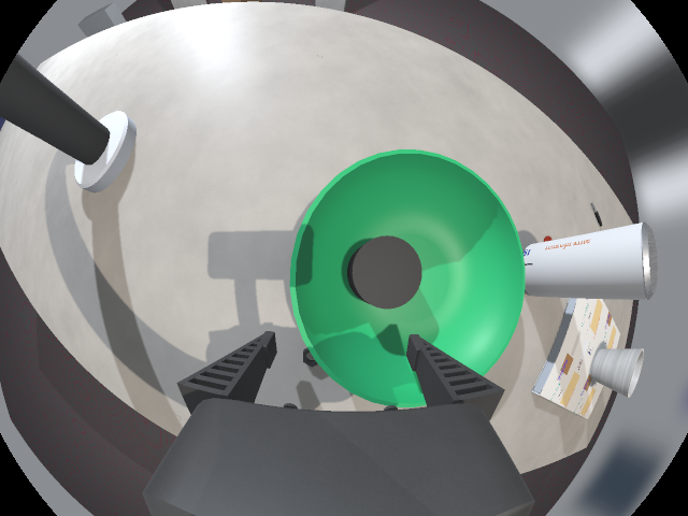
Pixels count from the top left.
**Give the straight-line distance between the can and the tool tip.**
The fingertips are 18.8 cm from the can.

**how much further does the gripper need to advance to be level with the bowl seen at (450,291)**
It's 3.8 cm.

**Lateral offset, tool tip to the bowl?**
From here, 8.5 cm to the right.

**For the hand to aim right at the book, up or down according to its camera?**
Down, in the image.

